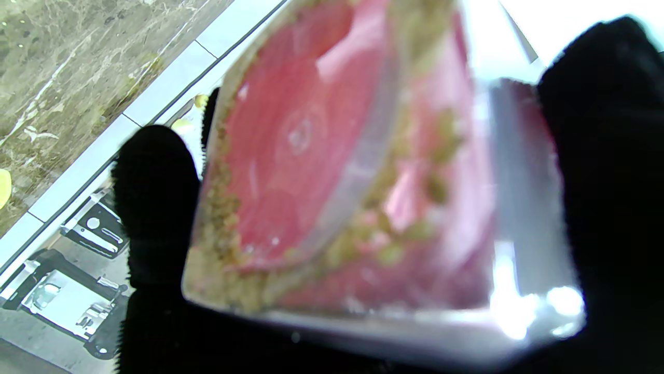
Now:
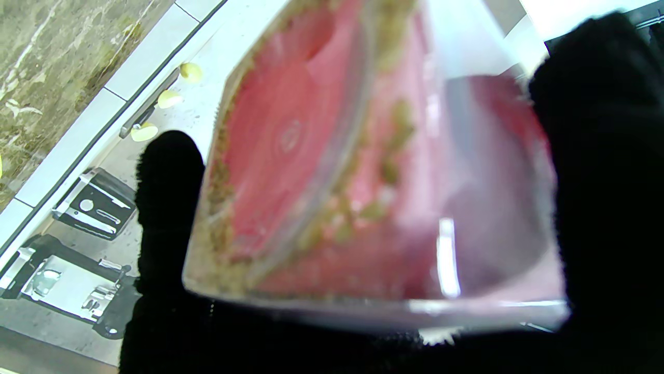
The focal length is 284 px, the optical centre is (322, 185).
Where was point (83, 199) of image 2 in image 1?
[91, 217]
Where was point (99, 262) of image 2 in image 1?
[98, 279]
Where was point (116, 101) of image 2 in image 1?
[132, 127]
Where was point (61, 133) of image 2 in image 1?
[76, 155]
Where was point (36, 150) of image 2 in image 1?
[51, 171]
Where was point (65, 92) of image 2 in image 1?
[82, 119]
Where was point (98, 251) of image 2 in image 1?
[99, 268]
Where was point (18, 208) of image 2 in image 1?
[29, 221]
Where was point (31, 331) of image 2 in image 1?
[25, 343]
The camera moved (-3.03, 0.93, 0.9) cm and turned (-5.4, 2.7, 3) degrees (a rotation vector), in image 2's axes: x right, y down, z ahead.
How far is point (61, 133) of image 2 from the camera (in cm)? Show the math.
Same point in image 1: (76, 155)
Lens distortion: small
Without the rotation = (76, 155) rotated by (5.4, -2.7, -3) degrees = (46, 140)
Parallax in x = 46 - 61 = -15 px
Pixels from centre = 46 - 322 = -276 px
Depth = (focal length * move right - pixels from centre * move ahead) / parallax = (284 * (-3.03) - (-276) * 0.9) / (-15) = (-860.52 - (-248.4)) / (-15) = -612.12 / (-15) = 40.8 cm
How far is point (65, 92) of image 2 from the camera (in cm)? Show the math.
Same point in image 1: (82, 119)
Lens distortion: small
Without the rotation = (82, 119) rotated by (5.4, -2.7, -3) degrees = (47, 101)
Parallax in x = 47 - 65 = -18 px
Pixels from centre = 47 - 322 = -275 px
Depth = (focal length * move right - pixels from centre * move ahead) / parallax = (284 * (-3.03) - (-275) * 0.9) / (-18) = (-860.52 - (-247.5)) / (-18) = -613.02 / (-18) = 34.1 cm
